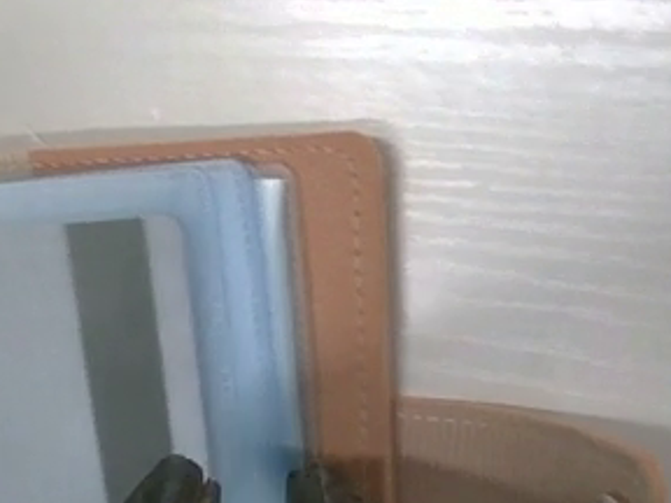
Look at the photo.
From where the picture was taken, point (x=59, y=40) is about 6.8 inches away.
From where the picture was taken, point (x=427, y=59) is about 5.9 inches away.
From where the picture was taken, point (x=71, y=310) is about 6.5 inches away.
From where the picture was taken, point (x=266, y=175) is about 6.2 inches away.
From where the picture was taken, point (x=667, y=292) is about 5.6 inches away.
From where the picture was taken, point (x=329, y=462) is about 6.3 inches away.
